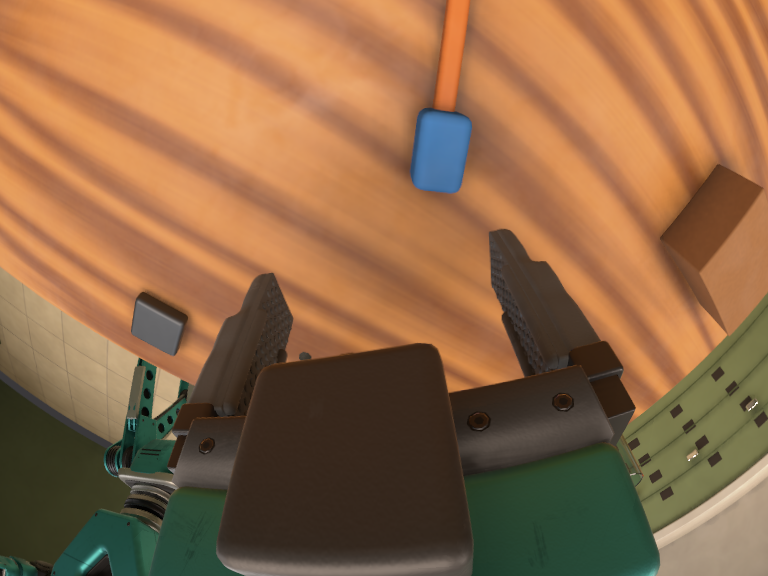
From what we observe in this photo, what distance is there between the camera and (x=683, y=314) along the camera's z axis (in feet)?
0.925

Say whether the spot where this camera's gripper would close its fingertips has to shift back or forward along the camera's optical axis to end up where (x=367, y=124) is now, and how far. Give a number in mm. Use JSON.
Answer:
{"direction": "forward", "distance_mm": 32}

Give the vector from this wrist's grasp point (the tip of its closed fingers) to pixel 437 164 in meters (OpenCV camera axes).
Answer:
(0.028, -0.060, 0.021)

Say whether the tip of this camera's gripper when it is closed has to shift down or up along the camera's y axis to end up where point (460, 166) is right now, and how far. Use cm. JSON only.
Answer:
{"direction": "up", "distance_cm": 6.0}

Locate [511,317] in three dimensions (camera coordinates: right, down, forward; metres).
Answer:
(0.048, 0.011, 0.129)

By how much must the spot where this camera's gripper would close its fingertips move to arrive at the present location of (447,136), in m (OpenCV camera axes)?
(0.032, -0.073, 0.012)

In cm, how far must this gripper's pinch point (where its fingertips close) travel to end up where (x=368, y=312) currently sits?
11.1

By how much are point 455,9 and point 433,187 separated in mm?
100

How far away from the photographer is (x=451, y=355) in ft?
0.965

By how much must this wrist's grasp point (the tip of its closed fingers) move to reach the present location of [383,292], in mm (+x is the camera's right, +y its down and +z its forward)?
(0, 8, 98)

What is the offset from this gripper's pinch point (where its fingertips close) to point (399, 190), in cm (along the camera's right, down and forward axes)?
(0.9, -5.5, 5.5)

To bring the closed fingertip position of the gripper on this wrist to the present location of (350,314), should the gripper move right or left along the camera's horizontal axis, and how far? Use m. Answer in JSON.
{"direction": "left", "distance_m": 0.025}

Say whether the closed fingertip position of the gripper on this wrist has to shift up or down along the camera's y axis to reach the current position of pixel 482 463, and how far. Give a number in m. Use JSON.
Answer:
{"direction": "down", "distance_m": 0.036}

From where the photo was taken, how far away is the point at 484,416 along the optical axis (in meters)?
0.065

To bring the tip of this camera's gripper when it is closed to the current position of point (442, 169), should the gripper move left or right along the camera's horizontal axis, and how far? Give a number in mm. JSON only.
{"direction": "right", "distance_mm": 31}

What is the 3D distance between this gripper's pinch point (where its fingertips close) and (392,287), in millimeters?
96

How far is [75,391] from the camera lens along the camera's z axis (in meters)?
1.742

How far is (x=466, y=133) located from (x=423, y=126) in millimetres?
23

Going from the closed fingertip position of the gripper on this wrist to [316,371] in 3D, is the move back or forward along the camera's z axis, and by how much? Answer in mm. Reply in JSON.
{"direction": "back", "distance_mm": 103}
